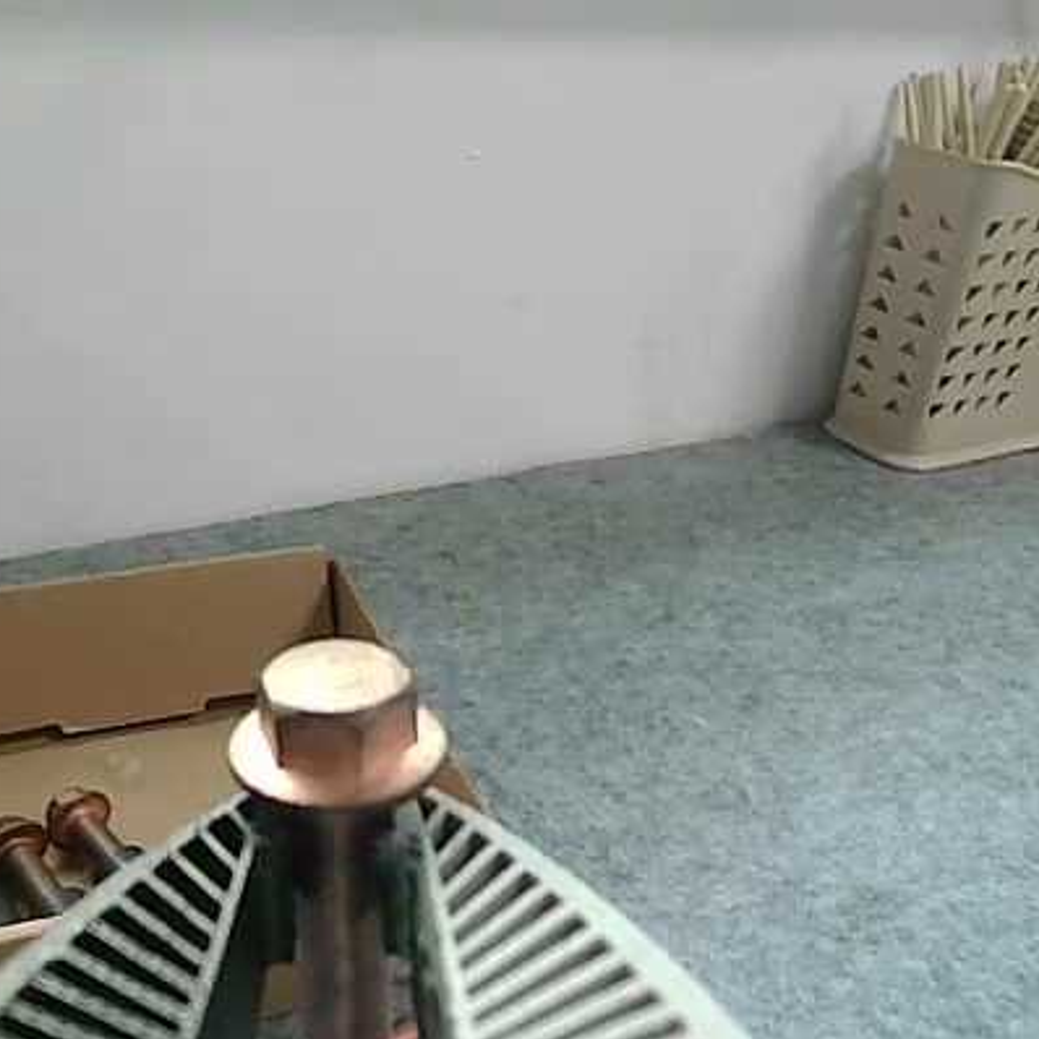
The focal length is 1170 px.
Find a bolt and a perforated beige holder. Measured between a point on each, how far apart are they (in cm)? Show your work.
Bolt: at (343, 943), depth: about 12.4 cm
Perforated beige holder: at (990, 275), depth: about 58.5 cm
Gap in the image plane: about 37.1 cm
Depth gap = 58.5 - 12.4 = 46.1 cm
Total distance = sqrt(gap in the image plane^2 + depth gap^2) = sqrt(37.1^2 + 46.1^2) = 59.2 cm
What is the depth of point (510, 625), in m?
0.488
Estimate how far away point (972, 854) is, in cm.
38.6
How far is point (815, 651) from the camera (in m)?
0.483
